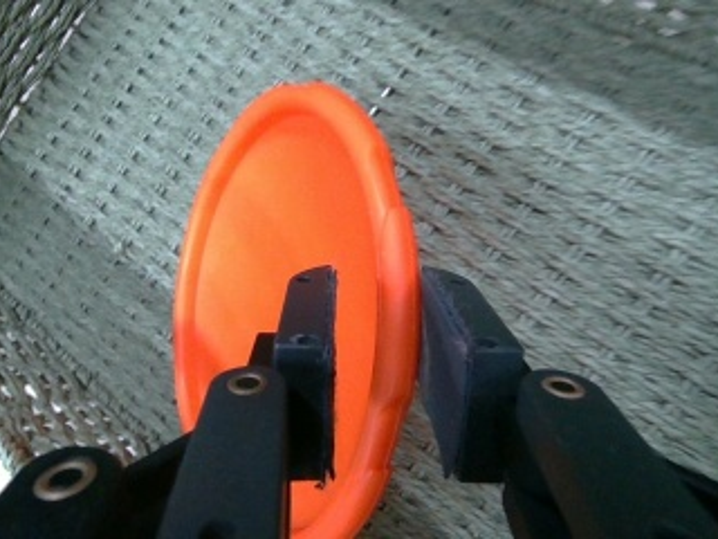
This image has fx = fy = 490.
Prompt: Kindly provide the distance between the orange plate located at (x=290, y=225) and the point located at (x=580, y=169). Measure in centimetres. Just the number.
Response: 11.2

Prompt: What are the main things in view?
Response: Orange round dish or disc, black gripper jaws, grey-green textured surface

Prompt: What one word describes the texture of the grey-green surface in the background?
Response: Woven

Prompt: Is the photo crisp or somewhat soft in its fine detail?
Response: It is somewhat soft and grainy, with blur in places.

